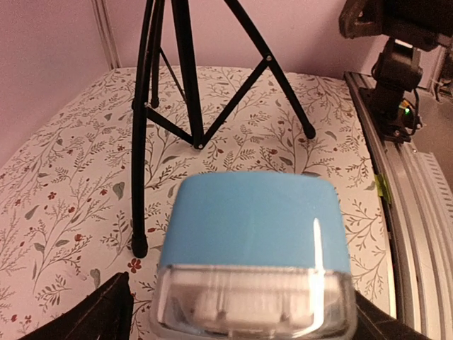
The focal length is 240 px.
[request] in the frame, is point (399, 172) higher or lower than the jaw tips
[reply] higher
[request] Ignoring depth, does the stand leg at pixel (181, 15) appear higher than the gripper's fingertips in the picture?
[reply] yes
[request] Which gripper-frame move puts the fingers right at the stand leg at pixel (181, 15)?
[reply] left 5 cm, up 14 cm, forward 21 cm
